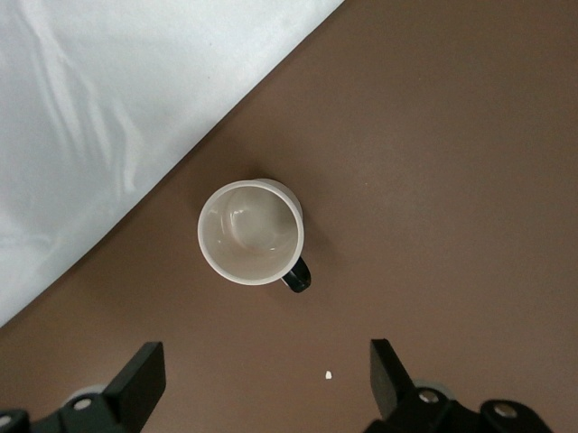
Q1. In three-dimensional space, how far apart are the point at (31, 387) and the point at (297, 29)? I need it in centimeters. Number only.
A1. 55.4

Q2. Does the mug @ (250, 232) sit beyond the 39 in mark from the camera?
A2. nope

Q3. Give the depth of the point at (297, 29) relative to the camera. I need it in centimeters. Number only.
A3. 35.7

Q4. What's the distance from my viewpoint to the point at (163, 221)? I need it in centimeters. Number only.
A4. 40.5

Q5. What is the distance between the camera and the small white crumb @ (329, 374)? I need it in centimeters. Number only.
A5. 42.4

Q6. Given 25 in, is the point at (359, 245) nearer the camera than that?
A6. yep

